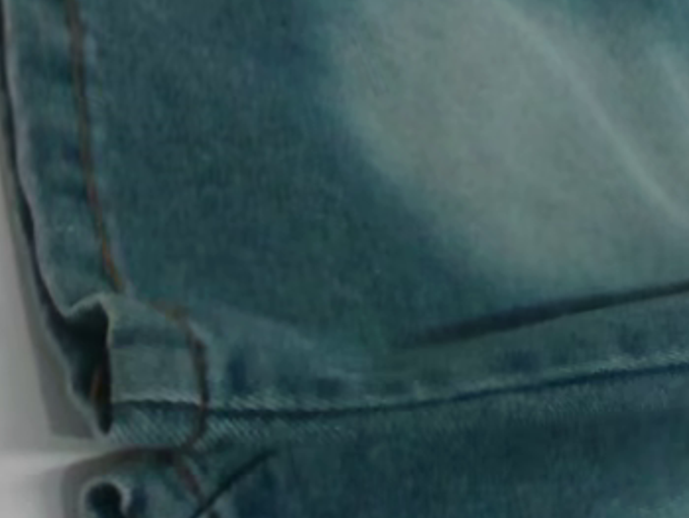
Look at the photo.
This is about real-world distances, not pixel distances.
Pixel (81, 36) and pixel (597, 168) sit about 5.5 inches from each other.
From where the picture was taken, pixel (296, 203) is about 9.5 inches away.
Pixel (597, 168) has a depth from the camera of 12.1 inches.
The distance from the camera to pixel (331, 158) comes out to 9.9 inches.
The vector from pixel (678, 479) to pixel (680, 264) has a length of 2.4 inches.
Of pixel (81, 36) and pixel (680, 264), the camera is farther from pixel (680, 264).
